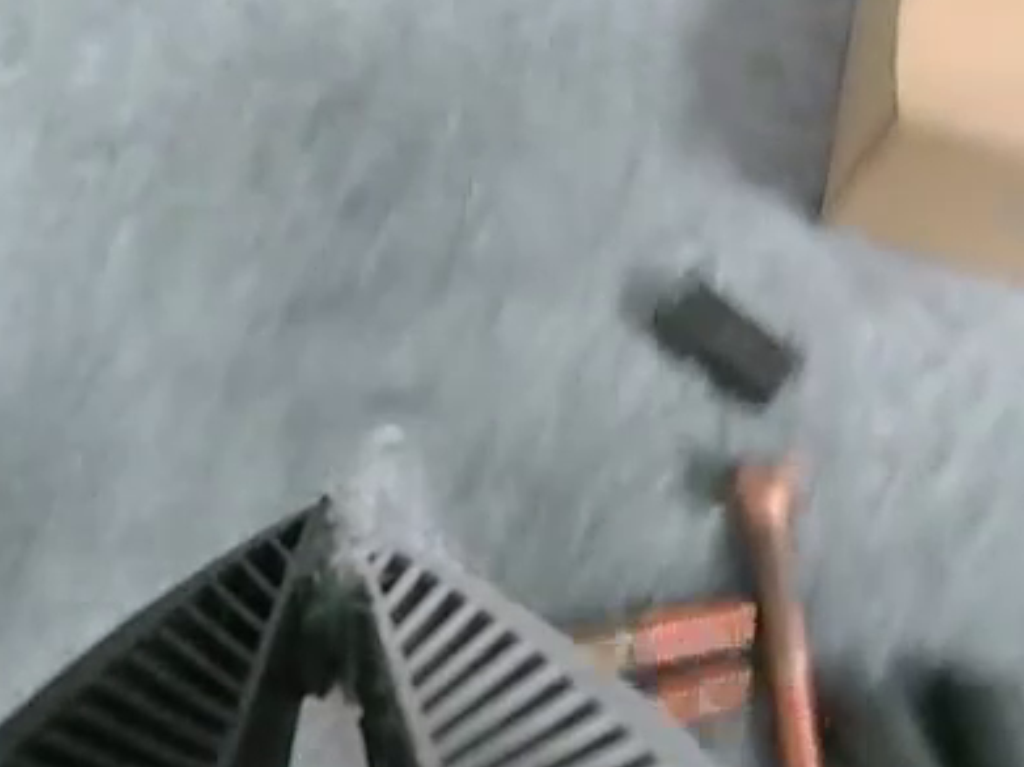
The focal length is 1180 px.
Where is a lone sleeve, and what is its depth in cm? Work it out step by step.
Position in the image: (721, 336)
Opposite edges: (662, 299), (781, 385)
Span in the image = sqrt((781 - 662)^2 + (385 - 299)^2) = 147 px
True span: about 3.3 cm
Distance from the camera = focal length * true span / span in the image = 1180 * 3.3 / 147 = 26.5 cm
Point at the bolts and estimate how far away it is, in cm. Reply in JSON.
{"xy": [695, 634], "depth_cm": 24.1}
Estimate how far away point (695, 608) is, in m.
0.247
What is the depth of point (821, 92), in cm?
30.8
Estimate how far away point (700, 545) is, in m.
0.255
